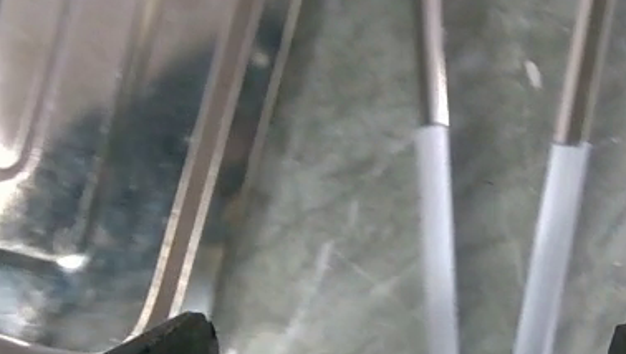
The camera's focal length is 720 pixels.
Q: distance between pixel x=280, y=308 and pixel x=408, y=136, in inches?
approx. 2.6 inches
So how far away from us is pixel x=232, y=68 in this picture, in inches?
approx. 9.0 inches
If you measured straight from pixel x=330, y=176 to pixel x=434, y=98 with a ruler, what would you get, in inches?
approx. 1.6 inches
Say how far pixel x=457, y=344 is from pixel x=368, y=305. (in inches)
approx. 1.2 inches
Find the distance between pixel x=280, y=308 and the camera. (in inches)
approx. 8.8 inches
